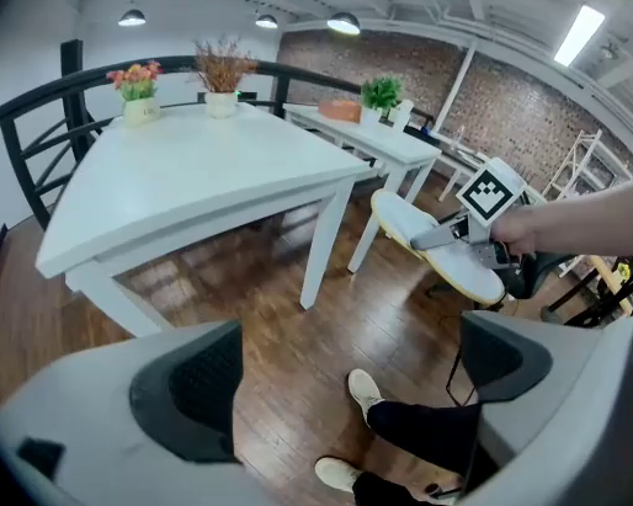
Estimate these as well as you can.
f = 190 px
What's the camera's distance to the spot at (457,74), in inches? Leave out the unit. 66.6
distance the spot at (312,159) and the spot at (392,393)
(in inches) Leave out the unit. 38.5
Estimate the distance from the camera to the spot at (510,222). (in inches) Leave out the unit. 6.6
